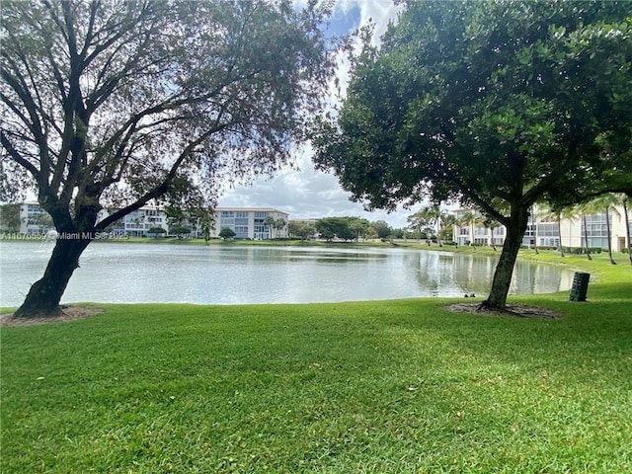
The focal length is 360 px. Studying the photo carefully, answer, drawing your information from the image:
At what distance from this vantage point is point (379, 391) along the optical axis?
13.3 feet

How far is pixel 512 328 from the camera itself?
732 centimetres

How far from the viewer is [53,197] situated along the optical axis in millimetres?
8094

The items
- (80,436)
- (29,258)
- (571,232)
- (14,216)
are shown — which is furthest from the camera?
(571,232)

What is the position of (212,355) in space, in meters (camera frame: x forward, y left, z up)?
(5.20, 1.47, -1.70)

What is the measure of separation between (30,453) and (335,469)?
2489 mm

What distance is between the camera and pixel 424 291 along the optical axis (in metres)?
18.1

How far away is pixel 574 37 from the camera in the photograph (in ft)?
19.1

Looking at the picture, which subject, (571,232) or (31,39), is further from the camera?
(571,232)

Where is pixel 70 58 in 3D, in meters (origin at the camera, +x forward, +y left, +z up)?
(7.82, 5.27, 3.83)

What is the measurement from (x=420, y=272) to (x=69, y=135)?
2479 centimetres

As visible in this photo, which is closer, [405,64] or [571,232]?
[405,64]

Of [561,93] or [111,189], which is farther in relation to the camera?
[111,189]

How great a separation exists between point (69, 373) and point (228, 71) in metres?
6.42

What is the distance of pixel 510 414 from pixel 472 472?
42.4 inches

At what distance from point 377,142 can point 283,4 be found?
138 inches

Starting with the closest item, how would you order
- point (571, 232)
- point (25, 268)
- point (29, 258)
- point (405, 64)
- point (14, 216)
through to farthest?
point (405, 64), point (14, 216), point (25, 268), point (29, 258), point (571, 232)

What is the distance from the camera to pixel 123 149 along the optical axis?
9156 mm

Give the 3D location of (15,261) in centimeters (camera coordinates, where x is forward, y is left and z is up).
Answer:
(2898, 2393, -193)

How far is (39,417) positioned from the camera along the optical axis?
3512mm

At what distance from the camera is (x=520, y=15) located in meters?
6.68

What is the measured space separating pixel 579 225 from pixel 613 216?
7.59 metres

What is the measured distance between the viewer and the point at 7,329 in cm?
708
